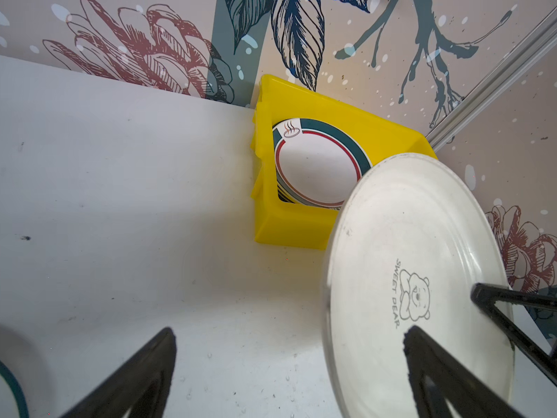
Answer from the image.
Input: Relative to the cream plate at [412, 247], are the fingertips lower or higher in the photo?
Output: Lower
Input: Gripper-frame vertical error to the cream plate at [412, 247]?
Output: 2.7 centimeters down
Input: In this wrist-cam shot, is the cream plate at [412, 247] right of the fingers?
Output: Yep
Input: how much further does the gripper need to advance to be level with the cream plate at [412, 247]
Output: Roughly 9.3 centimeters
